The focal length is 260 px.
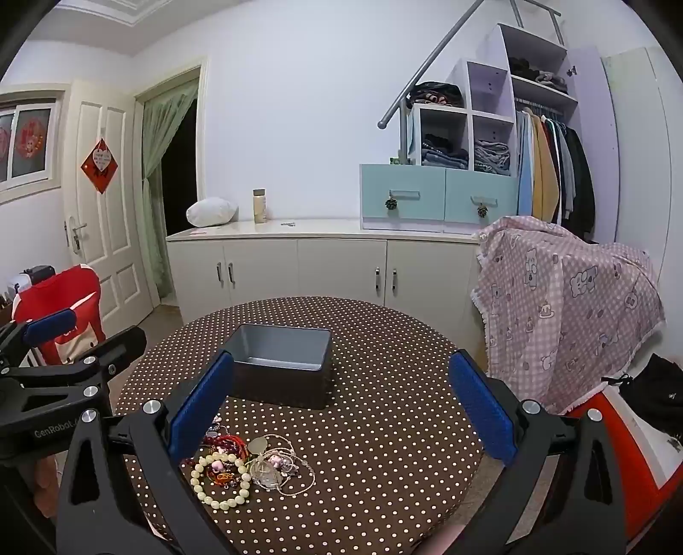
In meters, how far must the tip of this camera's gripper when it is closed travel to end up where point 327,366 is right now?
0.214

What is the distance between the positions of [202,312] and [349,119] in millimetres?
1349

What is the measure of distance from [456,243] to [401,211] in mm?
274

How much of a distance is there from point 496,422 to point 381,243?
3.322 feet

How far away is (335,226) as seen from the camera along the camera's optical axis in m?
1.223

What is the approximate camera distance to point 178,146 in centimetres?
185.2

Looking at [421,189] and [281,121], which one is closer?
[421,189]

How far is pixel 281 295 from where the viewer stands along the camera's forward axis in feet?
3.902

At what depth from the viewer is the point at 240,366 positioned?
29.2 cm

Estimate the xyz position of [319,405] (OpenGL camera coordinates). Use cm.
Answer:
(-2.7, -15.8, -30.1)

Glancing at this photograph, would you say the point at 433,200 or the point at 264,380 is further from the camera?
the point at 433,200

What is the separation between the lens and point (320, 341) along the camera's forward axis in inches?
14.61

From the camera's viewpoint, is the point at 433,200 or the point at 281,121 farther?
the point at 281,121

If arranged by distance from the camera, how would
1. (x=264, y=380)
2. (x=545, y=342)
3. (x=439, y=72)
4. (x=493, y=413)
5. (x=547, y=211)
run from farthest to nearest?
(x=439, y=72) > (x=547, y=211) > (x=545, y=342) > (x=264, y=380) > (x=493, y=413)

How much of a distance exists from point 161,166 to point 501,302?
2867 millimetres

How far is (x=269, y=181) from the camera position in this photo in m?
1.492

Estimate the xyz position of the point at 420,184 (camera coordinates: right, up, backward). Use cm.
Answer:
(33.9, 40.1, -103.7)

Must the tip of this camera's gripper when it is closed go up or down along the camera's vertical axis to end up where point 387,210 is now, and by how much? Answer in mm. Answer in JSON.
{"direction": "up", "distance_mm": 330}

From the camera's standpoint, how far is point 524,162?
88.4cm

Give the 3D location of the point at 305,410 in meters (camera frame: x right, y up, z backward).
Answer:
(-0.046, -0.166, -0.302)

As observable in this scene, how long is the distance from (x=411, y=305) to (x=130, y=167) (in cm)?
232.7

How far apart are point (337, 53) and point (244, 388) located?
171.6 cm

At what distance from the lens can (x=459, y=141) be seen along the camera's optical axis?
1067 millimetres

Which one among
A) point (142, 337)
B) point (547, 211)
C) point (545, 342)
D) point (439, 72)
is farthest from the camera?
point (439, 72)

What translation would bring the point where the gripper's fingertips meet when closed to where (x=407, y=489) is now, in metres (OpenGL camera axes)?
(0.063, -0.170, -0.061)

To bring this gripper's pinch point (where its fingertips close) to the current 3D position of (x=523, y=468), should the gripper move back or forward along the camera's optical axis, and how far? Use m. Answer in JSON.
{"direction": "back", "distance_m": 0.090}

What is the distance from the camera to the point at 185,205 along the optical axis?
2082 millimetres
